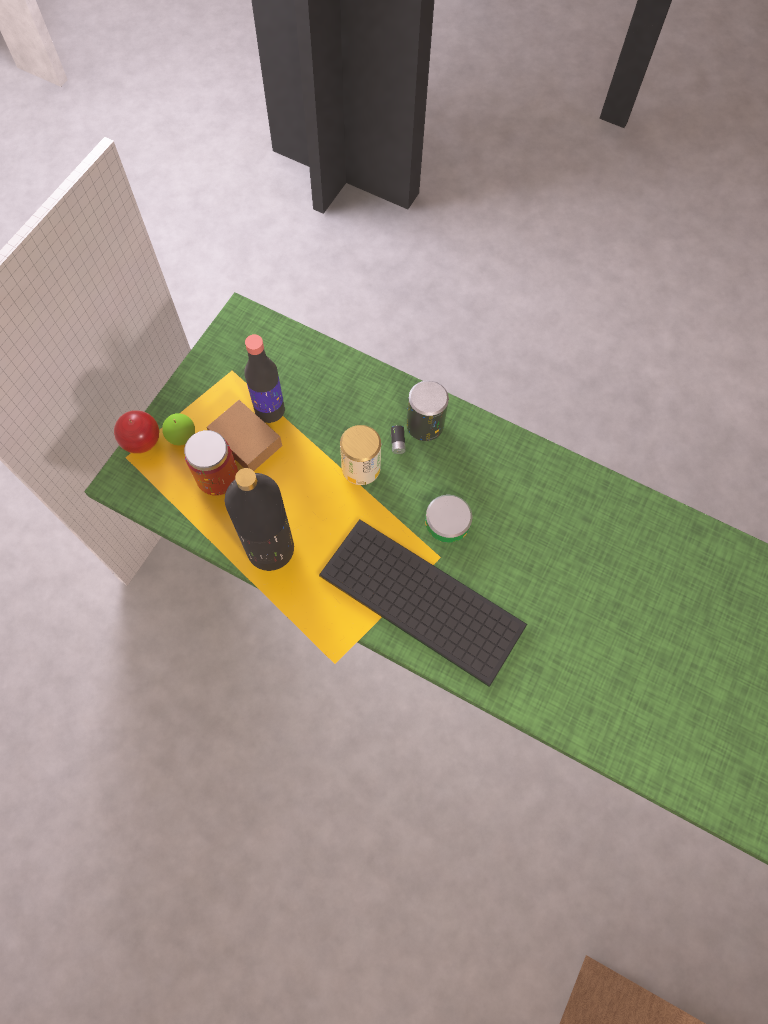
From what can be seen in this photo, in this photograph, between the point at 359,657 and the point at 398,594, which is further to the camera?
the point at 359,657

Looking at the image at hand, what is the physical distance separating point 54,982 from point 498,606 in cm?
156.1

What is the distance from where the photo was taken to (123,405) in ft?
6.139

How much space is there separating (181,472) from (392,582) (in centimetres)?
45.8

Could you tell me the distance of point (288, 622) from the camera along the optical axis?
232.7 cm

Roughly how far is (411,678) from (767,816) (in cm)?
113.4

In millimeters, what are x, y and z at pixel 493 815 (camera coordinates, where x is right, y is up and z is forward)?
(299, -829, 2135)

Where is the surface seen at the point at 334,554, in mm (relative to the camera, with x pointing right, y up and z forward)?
(-90, -77, 1420)

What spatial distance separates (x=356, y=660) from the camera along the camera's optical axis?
2.288 metres

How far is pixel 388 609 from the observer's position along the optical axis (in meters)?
1.383

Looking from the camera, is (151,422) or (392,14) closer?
(151,422)

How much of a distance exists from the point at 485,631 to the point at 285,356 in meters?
0.686

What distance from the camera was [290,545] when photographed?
138.7cm

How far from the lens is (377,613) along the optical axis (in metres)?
1.386

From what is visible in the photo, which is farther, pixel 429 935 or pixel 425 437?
pixel 429 935

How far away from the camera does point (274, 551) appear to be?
1.336 meters

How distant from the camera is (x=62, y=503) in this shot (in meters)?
1.826
